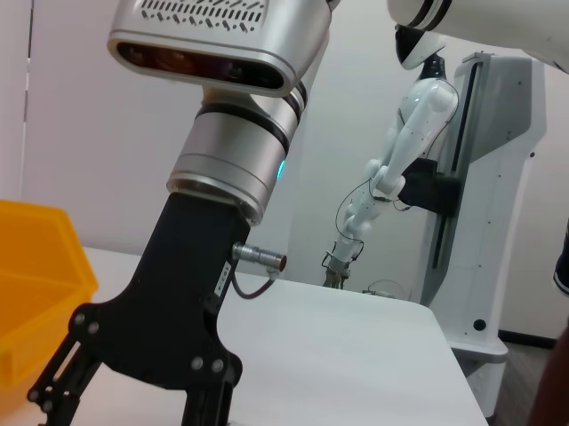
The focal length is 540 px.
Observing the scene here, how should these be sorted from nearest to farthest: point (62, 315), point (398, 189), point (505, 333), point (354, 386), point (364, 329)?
point (62, 315), point (354, 386), point (364, 329), point (398, 189), point (505, 333)

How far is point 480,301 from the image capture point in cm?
197.8

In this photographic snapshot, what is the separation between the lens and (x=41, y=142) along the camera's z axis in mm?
791

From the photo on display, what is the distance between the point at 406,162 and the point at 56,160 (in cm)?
128.6

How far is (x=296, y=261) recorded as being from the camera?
2827mm

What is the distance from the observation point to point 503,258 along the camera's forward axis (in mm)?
1945

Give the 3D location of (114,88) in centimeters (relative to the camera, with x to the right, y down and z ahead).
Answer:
(-23.4, -18.1, 77.5)

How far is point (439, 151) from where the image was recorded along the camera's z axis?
2.043 m

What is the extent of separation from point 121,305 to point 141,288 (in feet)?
0.043

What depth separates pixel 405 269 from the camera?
2.653m

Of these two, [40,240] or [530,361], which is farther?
[530,361]

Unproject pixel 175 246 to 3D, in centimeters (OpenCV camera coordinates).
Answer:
(-5.6, 1.7, 29.6)

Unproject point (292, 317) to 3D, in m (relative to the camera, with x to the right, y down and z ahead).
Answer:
(0.016, 0.117, 0.620)

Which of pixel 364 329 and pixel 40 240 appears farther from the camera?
pixel 364 329

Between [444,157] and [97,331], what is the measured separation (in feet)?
6.248

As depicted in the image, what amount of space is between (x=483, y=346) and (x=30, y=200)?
5.622 ft

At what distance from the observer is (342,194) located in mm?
2747

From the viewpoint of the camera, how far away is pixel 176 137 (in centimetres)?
78.4

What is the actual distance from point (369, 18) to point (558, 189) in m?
1.331

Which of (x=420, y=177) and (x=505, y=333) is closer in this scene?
(x=420, y=177)

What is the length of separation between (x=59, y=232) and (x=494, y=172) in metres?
1.728

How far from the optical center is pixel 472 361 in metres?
2.027

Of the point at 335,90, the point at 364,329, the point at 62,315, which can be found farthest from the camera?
the point at 335,90
